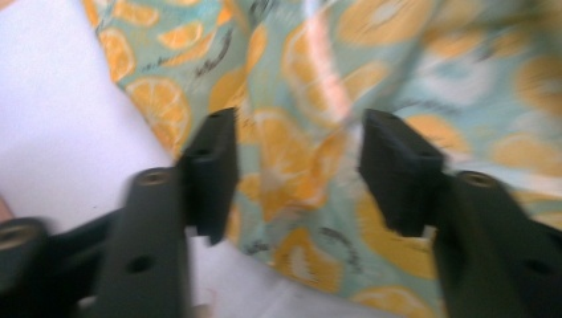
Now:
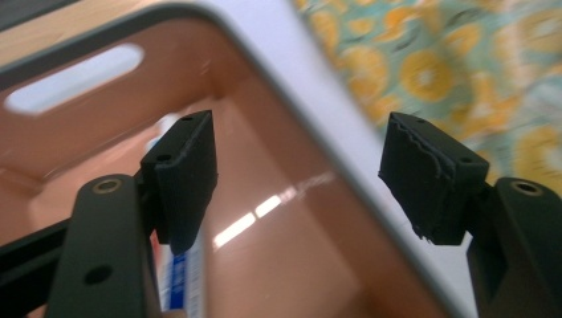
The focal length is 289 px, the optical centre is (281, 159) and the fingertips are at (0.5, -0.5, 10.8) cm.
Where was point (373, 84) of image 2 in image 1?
[169, 132]
